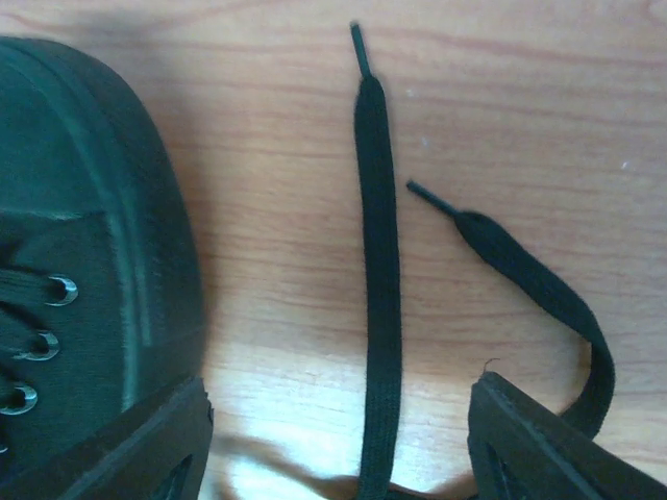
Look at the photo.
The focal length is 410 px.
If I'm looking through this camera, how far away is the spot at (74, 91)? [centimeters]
10.8cm
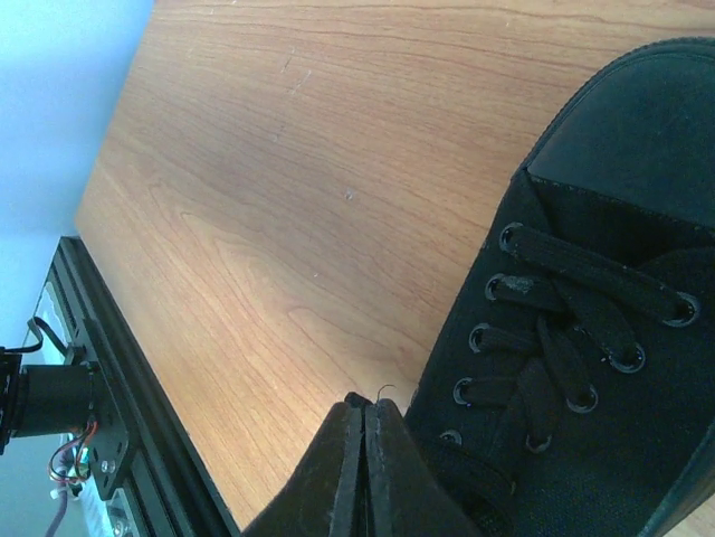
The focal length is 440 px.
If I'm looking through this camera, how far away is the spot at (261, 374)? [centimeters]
27.0cm
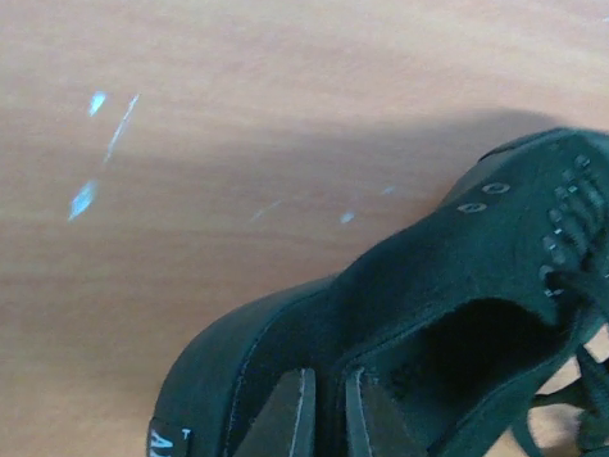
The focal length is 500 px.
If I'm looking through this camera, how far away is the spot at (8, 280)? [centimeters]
16.6cm
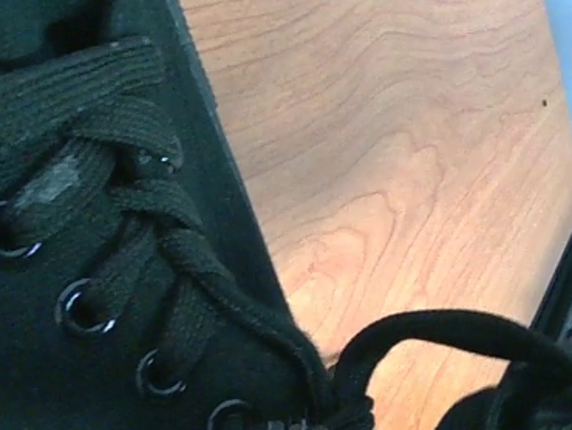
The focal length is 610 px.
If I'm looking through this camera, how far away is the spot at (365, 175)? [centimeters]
25.0cm
